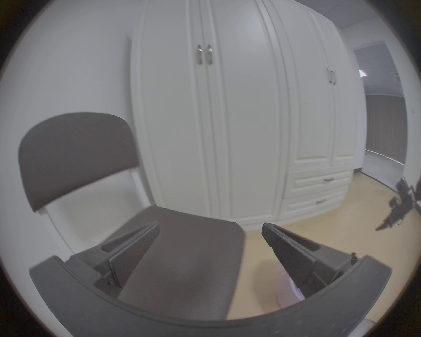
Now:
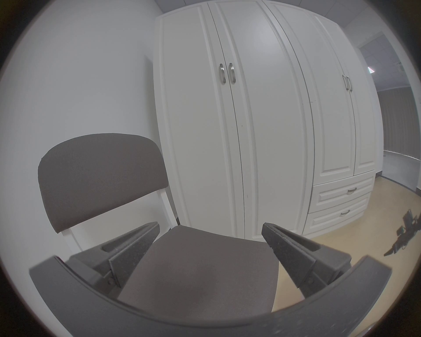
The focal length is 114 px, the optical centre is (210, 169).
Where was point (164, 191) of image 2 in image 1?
[135, 170]
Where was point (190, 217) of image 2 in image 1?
[164, 197]
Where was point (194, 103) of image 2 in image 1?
[169, 84]
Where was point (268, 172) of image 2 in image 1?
[241, 155]
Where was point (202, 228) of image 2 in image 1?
[178, 210]
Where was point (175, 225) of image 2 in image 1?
[149, 205]
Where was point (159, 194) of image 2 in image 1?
[130, 174]
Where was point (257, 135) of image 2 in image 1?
[231, 117]
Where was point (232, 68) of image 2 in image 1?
[210, 50]
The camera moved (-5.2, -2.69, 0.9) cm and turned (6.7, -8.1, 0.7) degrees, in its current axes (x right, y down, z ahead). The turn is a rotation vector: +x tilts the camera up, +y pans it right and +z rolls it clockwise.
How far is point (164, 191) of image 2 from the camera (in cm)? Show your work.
Same point in image 1: (135, 170)
Lens distortion: too large to triangulate
Depth by eye ≈ 40.4 cm
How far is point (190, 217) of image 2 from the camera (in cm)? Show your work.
Same point in image 1: (164, 197)
Lens distortion: small
With the camera's turn undone = (164, 197) rotated by (-6.7, 8.1, -0.7) degrees = (181, 210)
Disparity in x = 181 - 190 = -9 px, too small to triangulate
Depth by eye ≈ 64.5 cm
